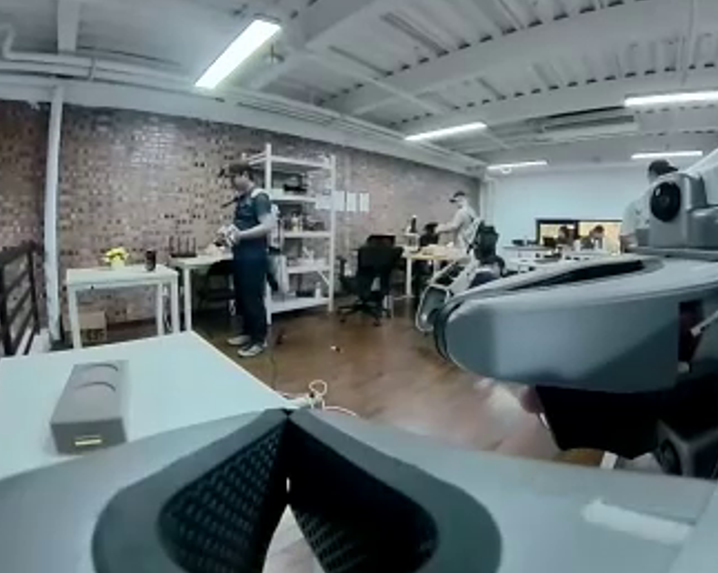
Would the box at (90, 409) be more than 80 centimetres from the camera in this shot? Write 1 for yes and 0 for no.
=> 0
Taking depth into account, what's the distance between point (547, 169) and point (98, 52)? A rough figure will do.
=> 664 centimetres
